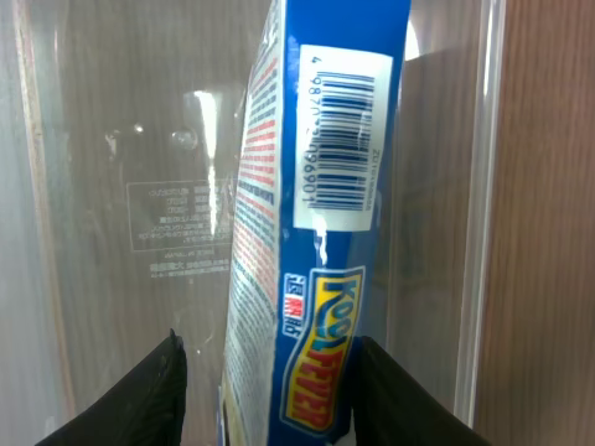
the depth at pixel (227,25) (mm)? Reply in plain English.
From the lens, pixel (227,25) is about 167 millimetres away.
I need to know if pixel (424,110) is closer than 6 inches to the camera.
no
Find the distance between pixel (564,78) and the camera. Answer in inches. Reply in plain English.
Measured from the camera, pixel (564,78) is 9.4 inches away.
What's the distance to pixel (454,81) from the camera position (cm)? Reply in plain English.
Seen from the camera, pixel (454,81) lies at a depth of 21.3 centimetres.
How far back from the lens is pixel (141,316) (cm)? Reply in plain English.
Along the camera's viewing axis, pixel (141,316) is 17.5 centimetres out.
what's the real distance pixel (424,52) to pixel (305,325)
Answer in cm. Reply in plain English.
Pixel (424,52) and pixel (305,325) sit about 17.5 centimetres from each other.
